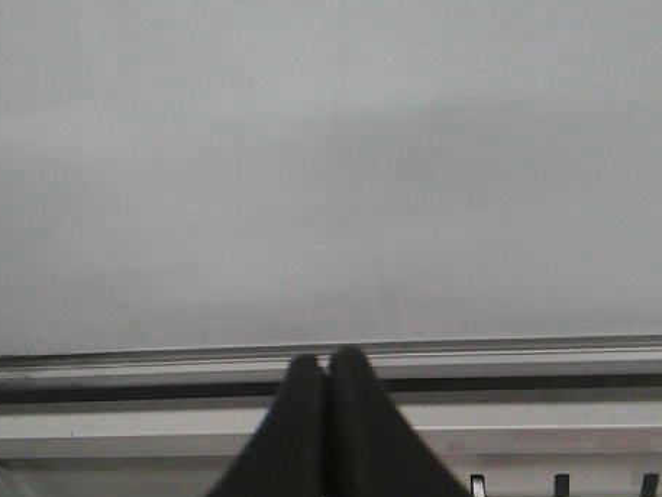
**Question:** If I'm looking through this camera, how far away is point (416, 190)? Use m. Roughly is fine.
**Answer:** 0.24

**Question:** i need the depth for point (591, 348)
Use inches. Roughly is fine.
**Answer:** 11

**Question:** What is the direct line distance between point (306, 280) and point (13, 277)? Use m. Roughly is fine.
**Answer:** 0.12

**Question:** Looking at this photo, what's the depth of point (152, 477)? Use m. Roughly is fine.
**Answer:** 0.39

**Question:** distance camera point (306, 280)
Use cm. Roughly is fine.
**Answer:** 27

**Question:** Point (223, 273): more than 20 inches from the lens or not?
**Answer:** no

